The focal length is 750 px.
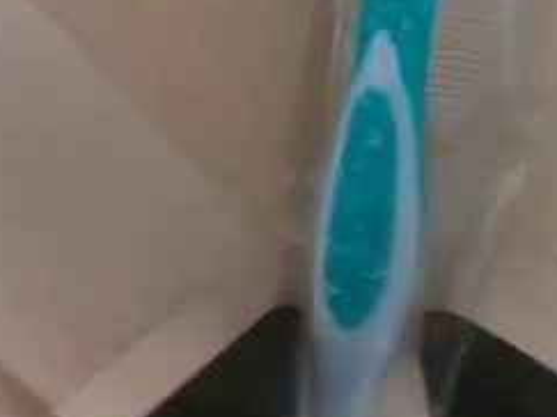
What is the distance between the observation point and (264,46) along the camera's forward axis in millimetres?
91

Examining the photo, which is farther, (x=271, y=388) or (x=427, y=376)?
(x=427, y=376)

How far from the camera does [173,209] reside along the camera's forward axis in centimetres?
10.0

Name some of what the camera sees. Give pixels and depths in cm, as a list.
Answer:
- teal-and-white toothbrush (370, 65): 8.5 cm

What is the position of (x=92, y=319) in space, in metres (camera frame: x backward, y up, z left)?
(-0.107, -0.016, 0.026)

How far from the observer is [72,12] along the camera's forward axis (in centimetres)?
9.0

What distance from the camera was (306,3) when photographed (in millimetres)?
88

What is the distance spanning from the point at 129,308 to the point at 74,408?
2.1 cm

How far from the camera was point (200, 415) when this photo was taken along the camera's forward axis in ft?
0.235

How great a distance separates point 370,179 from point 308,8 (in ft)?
0.071

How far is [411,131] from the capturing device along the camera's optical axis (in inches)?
3.44

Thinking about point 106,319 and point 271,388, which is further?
point 106,319

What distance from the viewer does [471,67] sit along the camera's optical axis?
91mm

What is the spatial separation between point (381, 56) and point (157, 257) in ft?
0.135

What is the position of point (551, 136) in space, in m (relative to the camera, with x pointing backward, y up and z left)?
(-0.093, 0.009, -0.035)

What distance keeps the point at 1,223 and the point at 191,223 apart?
2.6cm

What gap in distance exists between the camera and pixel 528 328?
10.4cm
